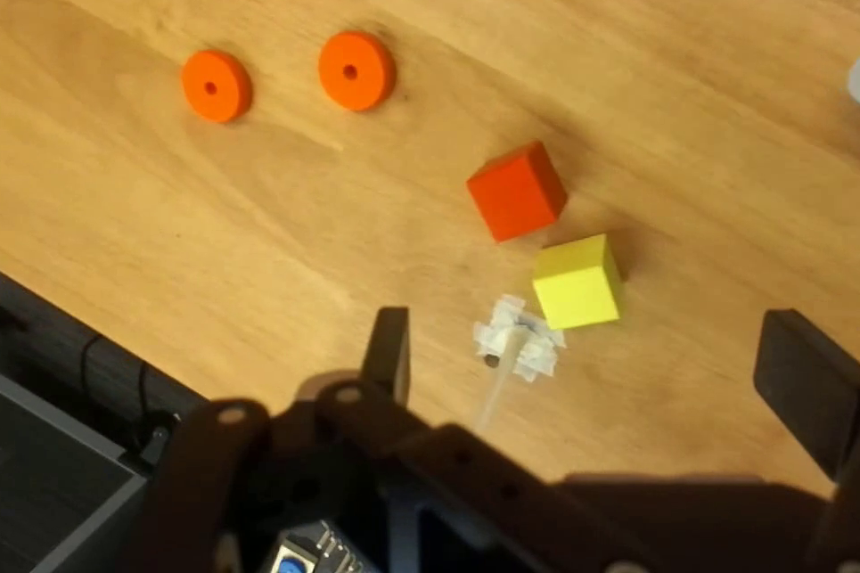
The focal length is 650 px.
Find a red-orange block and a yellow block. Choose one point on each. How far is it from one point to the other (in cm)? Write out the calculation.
Red-orange block: at (516, 198), depth: about 28.9 cm
Yellow block: at (577, 292), depth: about 29.9 cm
Difference across the image: about 5.1 cm
Depth difference = 29.9 - 28.9 = 1.0 cm
Total distance = sqrt(difference across the image^2 + depth difference^2) = sqrt(5.1^2 + 1.0^2) = 5.2 cm
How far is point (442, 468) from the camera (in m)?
0.089
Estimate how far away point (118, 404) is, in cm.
170.5
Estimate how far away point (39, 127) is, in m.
0.403
